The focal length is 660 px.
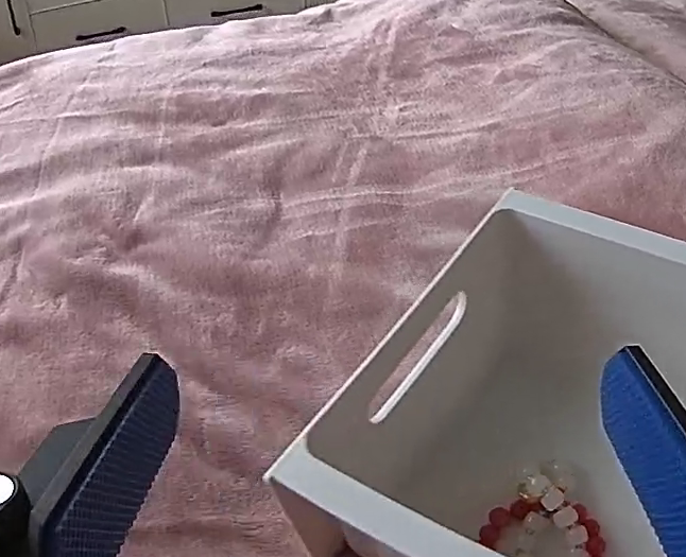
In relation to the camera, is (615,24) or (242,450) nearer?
(242,450)

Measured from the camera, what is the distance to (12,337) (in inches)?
15.16

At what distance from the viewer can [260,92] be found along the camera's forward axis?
1.931ft

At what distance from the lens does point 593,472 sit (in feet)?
0.992

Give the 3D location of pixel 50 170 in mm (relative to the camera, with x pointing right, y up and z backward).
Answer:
(-253, 86, -516)

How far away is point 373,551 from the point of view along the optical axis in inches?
10.56

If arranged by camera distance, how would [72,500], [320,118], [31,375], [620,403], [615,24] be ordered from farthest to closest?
1. [615,24]
2. [320,118]
3. [31,375]
4. [620,403]
5. [72,500]

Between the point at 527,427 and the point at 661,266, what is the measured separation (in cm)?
11.2

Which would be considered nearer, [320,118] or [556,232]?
[556,232]

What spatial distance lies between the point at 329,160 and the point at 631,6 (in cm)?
54.0

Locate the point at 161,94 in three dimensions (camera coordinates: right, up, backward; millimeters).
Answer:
(-177, 173, -597)

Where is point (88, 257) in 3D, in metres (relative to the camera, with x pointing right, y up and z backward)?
(-0.178, 0.011, -0.434)

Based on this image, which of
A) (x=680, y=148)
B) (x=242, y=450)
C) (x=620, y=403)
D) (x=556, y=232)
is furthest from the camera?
(x=680, y=148)

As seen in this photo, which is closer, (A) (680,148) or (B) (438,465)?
(B) (438,465)

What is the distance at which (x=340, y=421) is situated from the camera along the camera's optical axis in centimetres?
25.0

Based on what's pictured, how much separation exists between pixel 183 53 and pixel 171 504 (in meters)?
0.507

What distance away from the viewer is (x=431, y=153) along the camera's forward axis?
496 millimetres

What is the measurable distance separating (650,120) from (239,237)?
0.313m

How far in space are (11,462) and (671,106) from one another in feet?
1.669

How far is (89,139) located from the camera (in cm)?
54.7

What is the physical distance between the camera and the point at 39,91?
61.2 centimetres

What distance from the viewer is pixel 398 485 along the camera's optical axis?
30.5cm

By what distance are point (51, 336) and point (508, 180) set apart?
32.9 centimetres
